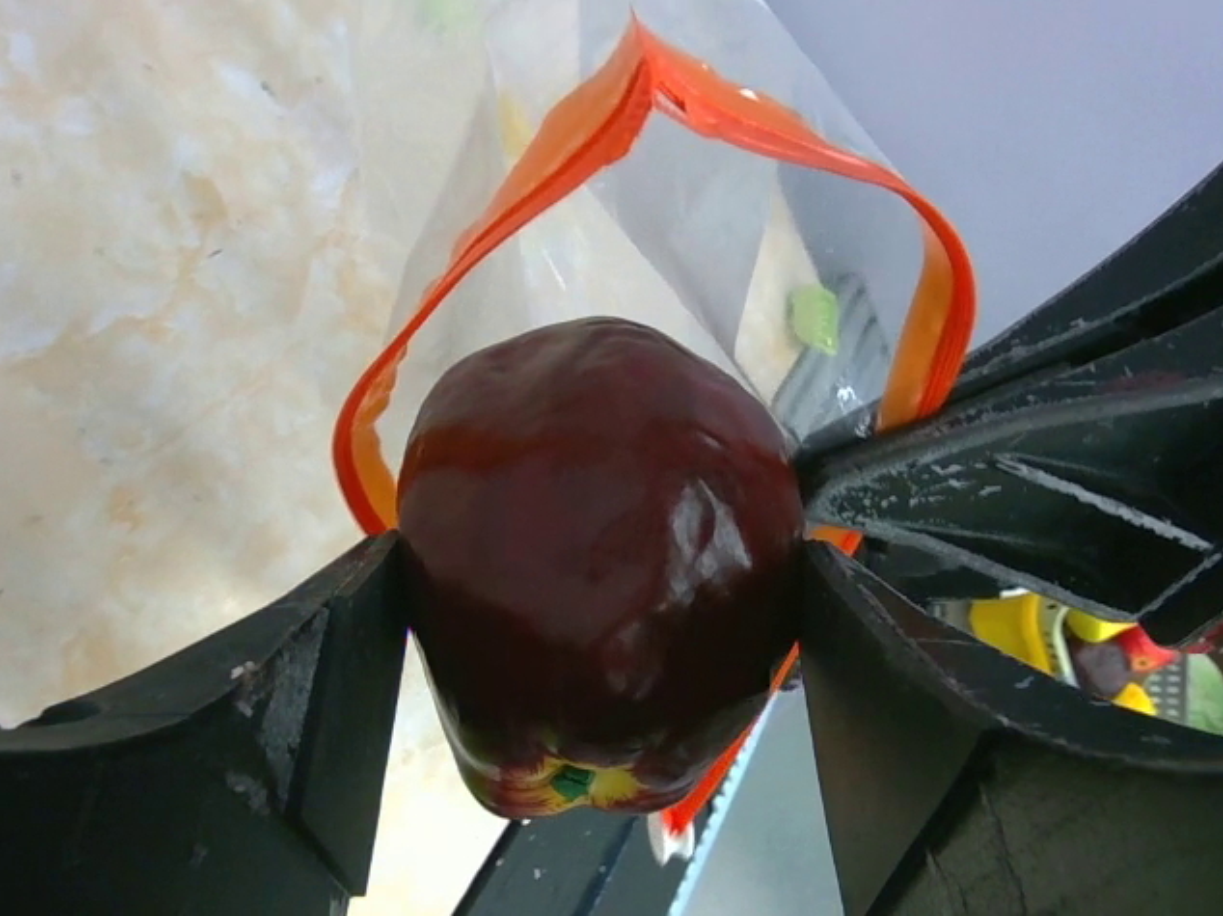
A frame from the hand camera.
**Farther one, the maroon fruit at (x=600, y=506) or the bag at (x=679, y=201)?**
the bag

